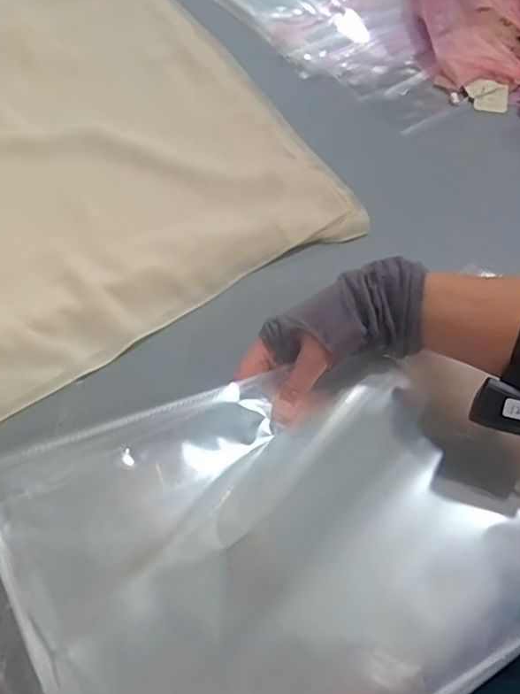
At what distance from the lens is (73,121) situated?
0.693m

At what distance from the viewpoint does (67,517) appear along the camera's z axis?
1.299 feet

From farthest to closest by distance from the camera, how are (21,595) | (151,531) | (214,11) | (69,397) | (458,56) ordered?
(214,11) → (458,56) → (69,397) → (151,531) → (21,595)

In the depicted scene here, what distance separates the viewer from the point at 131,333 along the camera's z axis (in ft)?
1.775

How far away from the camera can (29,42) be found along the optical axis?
0.763 metres

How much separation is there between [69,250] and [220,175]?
17.6 centimetres

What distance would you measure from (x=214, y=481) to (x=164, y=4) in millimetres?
659

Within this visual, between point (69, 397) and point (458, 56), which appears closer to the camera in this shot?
point (69, 397)

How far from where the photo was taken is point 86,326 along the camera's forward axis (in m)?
0.542

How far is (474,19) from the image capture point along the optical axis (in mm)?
721

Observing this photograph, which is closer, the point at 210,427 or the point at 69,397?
the point at 210,427

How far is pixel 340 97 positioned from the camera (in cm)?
71.9

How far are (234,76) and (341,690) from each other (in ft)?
2.167

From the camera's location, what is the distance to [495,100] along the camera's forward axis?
69.9 centimetres

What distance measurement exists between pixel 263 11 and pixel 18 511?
27.56 inches

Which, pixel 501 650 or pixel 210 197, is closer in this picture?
pixel 501 650

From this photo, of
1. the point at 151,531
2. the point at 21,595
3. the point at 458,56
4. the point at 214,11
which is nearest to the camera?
the point at 21,595

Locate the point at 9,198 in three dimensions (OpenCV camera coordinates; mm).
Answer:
(-247, -146, 612)

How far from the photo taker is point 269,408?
46.4 cm

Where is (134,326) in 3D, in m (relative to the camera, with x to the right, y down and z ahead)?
(-0.112, -0.018, 0.544)

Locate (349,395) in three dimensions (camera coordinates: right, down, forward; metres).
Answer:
(0.072, 0.039, 0.462)

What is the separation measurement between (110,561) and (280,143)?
1.544 feet

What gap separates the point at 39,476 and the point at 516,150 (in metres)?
0.600
